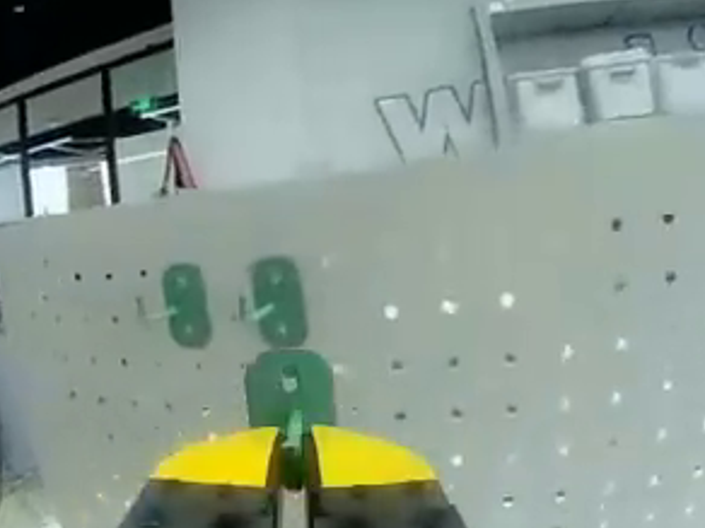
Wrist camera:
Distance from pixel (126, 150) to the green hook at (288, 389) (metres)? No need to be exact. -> 4.0
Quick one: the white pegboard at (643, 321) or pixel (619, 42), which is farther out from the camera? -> pixel (619, 42)
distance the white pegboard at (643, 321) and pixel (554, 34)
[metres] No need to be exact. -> 2.5
